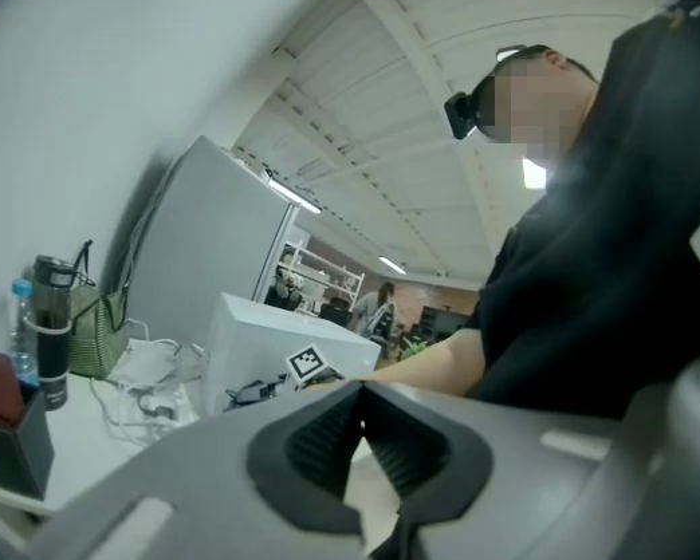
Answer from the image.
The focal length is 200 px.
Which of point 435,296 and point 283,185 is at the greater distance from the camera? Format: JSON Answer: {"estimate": "point 435,296"}
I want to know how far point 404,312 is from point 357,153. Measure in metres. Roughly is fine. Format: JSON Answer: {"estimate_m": 3.3}
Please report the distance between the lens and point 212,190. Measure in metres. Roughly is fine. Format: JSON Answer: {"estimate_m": 0.6}
